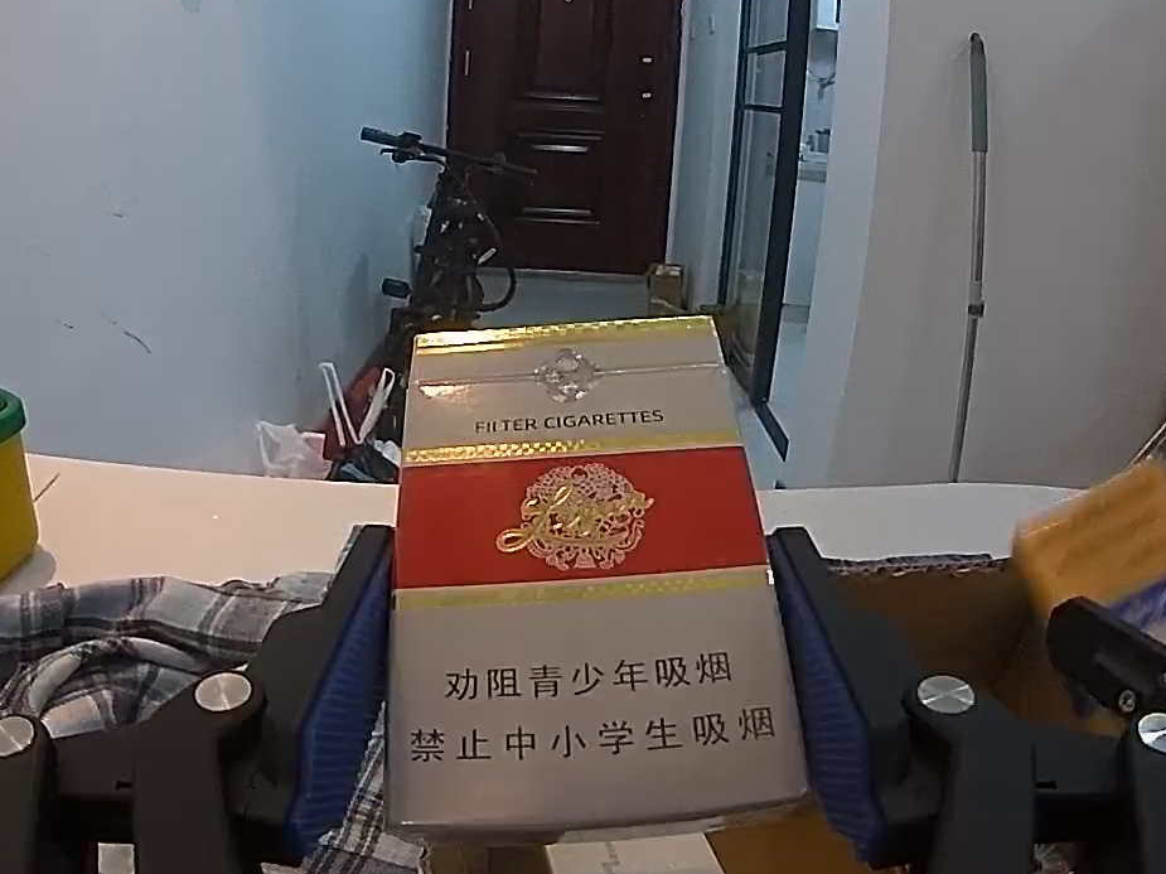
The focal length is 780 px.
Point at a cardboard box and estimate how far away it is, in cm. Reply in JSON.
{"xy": [588, 658], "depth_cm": 9.7}
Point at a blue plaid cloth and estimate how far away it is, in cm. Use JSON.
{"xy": [97, 665], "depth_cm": 23.8}
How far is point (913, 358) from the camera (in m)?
1.508
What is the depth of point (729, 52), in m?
3.060
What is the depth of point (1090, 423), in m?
1.564
